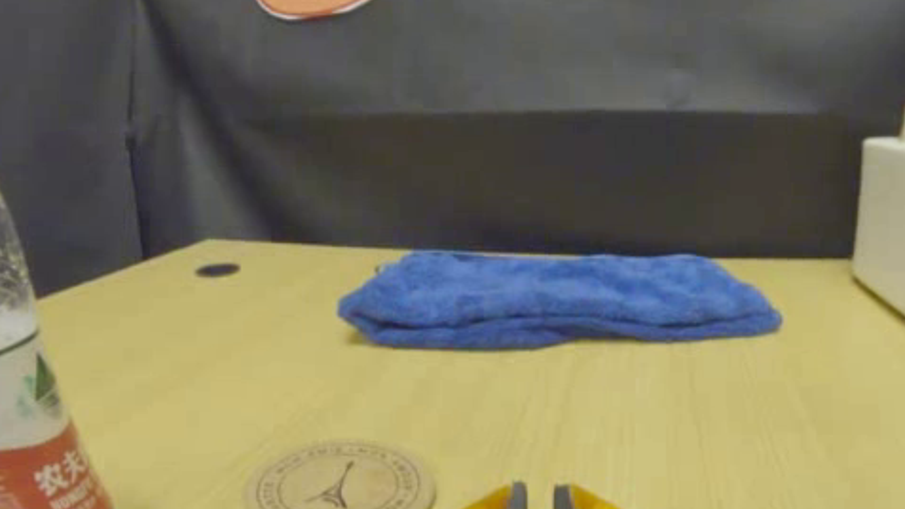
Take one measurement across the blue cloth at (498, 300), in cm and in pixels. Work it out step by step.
Actual size ~ 34.2 cm
Opposite edges: (344, 298), (769, 304)
Size in pixels = sqrt((769 - 344)**2 + (304 - 298)**2) = 425 px
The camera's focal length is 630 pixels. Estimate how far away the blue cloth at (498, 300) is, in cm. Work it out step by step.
Depth = focal length * actual size / size in pixels = 630 * 34.2 / 425 = 50.7 cm
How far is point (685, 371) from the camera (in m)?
0.41
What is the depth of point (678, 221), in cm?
69.0
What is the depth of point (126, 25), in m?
0.75
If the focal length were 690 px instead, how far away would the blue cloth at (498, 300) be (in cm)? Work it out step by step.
Depth = focal length * actual size / size in pixels = 690 * 34.2 / 425 = 55.5 cm
